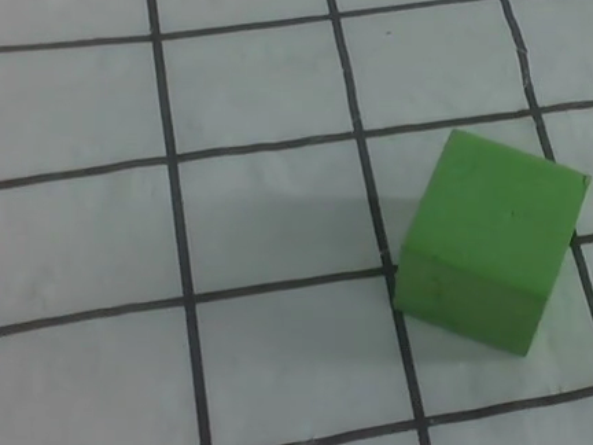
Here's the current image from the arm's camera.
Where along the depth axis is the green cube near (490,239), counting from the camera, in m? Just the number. 0.270
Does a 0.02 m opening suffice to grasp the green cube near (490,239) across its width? Nope
